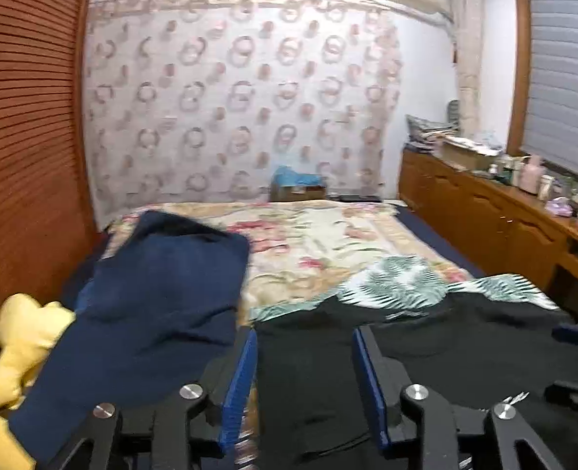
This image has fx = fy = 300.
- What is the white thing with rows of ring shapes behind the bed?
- It looks like a padded headboard or wall panel.
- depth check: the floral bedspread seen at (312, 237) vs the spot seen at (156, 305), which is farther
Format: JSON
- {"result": "floral bedspread"}
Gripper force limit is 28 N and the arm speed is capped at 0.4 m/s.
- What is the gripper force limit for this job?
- 28 N
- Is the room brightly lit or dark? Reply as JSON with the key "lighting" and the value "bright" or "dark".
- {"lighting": "bright"}
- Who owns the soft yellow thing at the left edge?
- Can't tell from the photo.
